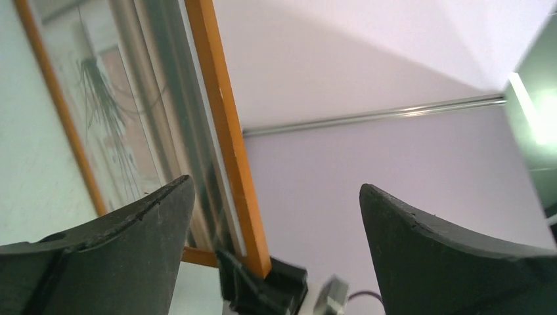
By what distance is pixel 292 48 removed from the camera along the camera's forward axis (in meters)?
0.79

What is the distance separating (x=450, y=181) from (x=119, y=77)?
965 millimetres

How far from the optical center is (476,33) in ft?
2.48

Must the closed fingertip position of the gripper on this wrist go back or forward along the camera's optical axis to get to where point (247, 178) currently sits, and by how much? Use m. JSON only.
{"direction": "forward", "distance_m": 0.166}

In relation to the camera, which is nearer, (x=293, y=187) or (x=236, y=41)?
(x=236, y=41)

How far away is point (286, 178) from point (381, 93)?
0.45 m

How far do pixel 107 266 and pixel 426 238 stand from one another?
3.55 inches

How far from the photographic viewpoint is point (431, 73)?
88.9cm

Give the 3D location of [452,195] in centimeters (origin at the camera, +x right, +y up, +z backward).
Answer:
(55.3, -11.7, -89.5)

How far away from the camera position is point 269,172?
1.09 meters

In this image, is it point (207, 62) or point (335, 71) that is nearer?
point (207, 62)

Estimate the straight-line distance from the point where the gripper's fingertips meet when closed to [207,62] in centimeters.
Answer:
18.2

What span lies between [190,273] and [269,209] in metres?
0.37

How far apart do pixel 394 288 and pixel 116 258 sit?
0.10 meters

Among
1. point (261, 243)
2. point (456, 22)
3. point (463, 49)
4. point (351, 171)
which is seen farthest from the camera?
point (351, 171)

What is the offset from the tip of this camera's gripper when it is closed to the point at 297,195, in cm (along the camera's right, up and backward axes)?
(6.6, -11.7, -86.8)

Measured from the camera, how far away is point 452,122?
1011mm

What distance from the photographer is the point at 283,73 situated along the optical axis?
88.4cm

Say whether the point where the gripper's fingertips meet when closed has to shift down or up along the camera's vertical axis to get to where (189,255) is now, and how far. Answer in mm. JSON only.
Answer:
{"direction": "down", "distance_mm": 115}

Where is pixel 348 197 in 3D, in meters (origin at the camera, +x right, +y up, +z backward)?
(0.234, -0.132, -0.963)

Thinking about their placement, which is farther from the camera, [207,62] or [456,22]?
[456,22]

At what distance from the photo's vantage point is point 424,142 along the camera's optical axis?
1.00 metres

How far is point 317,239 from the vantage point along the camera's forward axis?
928mm

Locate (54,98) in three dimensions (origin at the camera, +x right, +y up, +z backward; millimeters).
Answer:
(-351, 94, -436)

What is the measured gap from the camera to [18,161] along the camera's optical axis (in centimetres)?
38.7

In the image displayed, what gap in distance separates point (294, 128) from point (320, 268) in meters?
0.54

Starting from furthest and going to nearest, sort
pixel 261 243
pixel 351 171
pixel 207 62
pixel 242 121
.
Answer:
pixel 242 121
pixel 351 171
pixel 261 243
pixel 207 62
